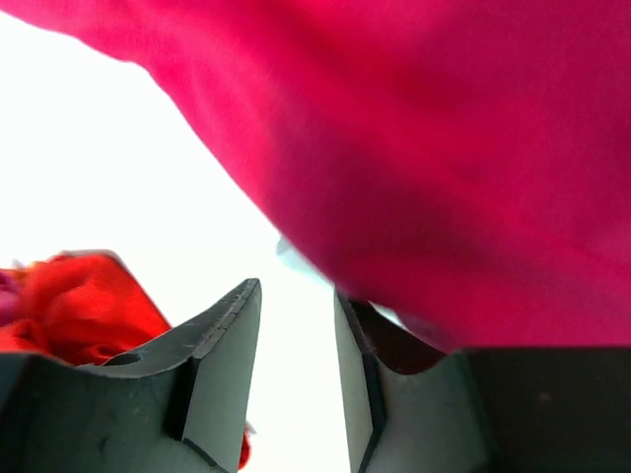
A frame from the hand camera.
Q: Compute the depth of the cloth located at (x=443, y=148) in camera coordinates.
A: Estimated at 10.9 cm.
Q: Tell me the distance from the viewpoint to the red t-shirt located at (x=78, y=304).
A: It's roughly 22.5 cm from the lens.
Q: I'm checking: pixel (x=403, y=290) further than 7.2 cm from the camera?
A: yes
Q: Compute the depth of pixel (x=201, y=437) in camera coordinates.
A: Roughly 7.5 cm from the viewpoint.
